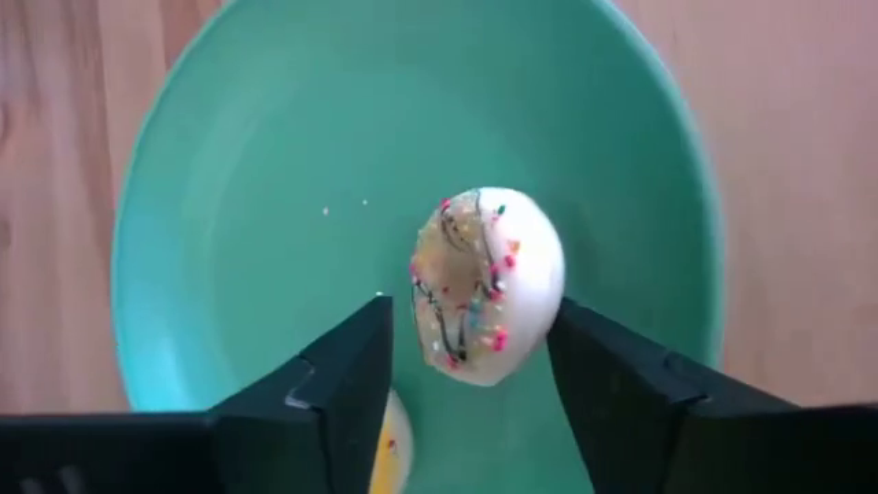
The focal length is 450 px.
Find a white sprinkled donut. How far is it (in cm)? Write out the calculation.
Pixel: (486, 268)
Endpoints: (487, 188), (487, 384)
Apparent span = 384 − 188 = 196 px
True span ≈ 4.3 cm
Depth = focal length × true span / apparent span = 450 × 4.3 / 196 = 9.9 cm
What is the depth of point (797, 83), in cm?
11.0
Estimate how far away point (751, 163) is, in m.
0.11
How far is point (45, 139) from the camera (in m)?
0.24
